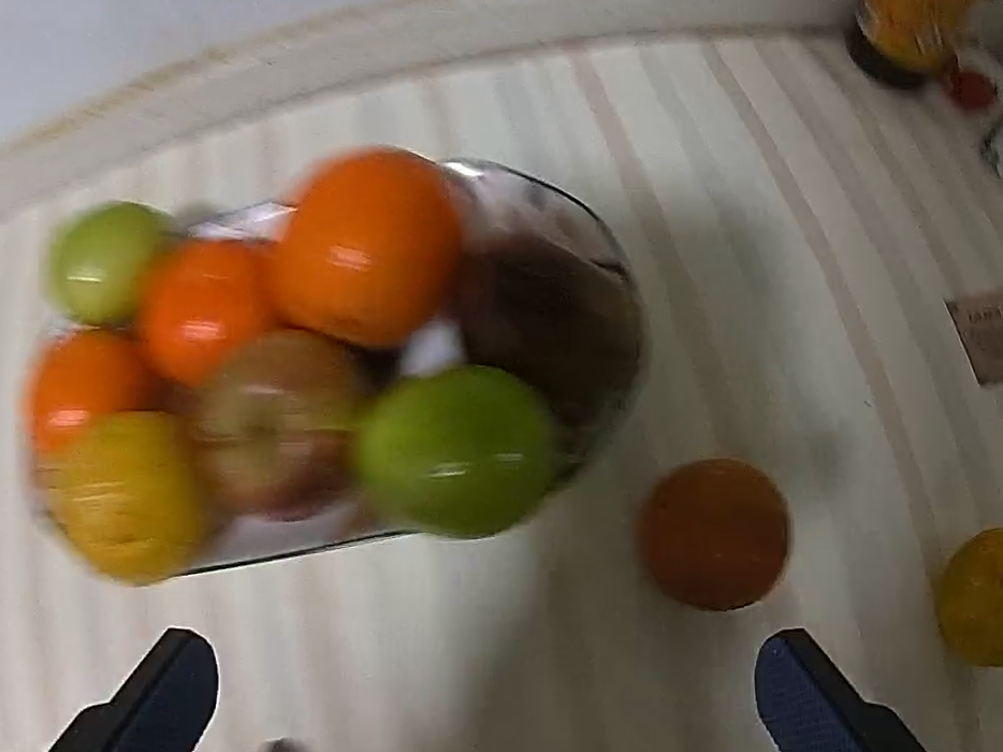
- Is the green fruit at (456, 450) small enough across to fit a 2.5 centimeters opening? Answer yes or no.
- No.
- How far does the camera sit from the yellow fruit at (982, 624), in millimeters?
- Estimated at 194 millimeters.
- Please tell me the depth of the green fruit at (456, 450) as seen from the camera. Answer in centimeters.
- 18.9 centimeters from the camera.
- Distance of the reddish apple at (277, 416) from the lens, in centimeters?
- Roughly 20.0 centimeters from the viewpoint.
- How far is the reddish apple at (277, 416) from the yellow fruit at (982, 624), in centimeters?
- That's roughly 26.9 centimeters.
